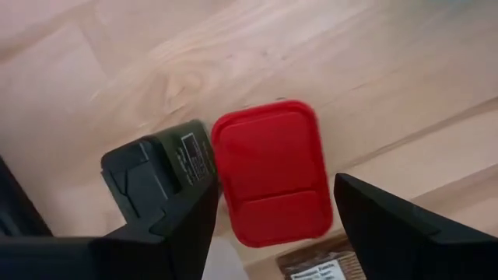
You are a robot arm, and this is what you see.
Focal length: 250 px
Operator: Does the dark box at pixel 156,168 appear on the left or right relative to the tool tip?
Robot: left
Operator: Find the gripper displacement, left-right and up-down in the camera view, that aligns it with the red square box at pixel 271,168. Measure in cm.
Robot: left 0.1 centimetres; up 0.7 centimetres
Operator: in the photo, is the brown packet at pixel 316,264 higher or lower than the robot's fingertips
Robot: lower
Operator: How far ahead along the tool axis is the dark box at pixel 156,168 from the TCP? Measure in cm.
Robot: 0.8 centimetres
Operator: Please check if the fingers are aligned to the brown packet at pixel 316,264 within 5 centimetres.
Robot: no
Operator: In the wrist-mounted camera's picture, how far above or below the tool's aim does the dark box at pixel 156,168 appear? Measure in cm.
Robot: up 0.5 centimetres
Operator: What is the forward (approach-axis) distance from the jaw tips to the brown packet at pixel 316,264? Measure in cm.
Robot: 6.1 centimetres
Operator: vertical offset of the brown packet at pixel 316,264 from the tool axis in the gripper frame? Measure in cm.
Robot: down 10.7 centimetres
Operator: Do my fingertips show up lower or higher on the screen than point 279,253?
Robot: higher
